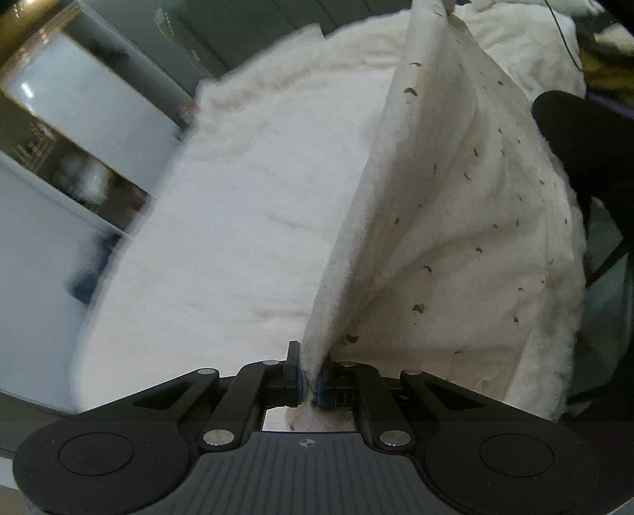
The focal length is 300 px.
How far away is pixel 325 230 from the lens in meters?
0.586

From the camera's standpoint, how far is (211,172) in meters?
0.950

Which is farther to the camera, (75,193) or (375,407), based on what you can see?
(75,193)

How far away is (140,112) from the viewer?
1.608 meters

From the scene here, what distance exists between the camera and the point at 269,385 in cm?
9.2

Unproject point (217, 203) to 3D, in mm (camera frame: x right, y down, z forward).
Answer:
(-288, -222, 844)

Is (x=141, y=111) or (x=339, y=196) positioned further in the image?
(x=141, y=111)

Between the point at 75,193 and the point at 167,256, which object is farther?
the point at 75,193

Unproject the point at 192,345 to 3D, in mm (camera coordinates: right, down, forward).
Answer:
(-284, 163, 650)

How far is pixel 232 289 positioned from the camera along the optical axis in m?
0.654

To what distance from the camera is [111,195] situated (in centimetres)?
173.9

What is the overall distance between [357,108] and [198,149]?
722 millimetres

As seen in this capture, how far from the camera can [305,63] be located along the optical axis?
94.9 centimetres

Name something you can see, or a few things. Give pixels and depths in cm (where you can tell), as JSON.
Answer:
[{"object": "white bed cover", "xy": [246, 222], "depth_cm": 73.5}, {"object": "dark sleeve", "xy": [587, 143]}, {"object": "cupboards", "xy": [79, 119]}, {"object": "garment", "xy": [456, 206]}]

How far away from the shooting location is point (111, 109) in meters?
1.461

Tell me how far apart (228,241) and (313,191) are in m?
0.253

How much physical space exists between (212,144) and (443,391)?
1.210 m

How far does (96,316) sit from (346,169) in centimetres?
112.3
